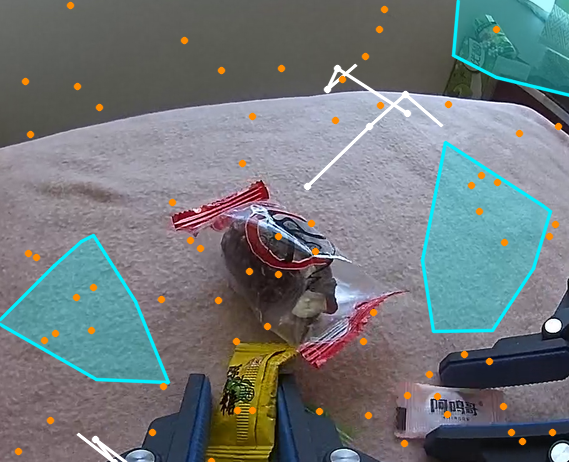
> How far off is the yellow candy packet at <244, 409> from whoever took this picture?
about 102 mm
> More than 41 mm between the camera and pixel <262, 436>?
yes
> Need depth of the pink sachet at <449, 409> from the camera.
about 122 mm
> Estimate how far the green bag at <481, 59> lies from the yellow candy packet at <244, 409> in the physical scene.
about 1009 mm
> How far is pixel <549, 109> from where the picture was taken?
about 731 mm
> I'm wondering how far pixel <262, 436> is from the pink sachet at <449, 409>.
about 73 mm
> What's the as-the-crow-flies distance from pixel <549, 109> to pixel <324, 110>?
about 790 mm
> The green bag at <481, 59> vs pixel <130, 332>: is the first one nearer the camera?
no
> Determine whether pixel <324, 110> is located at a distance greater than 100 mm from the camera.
yes
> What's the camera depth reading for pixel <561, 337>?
about 111 mm
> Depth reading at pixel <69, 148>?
about 206 mm
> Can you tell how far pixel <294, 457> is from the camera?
about 74 mm
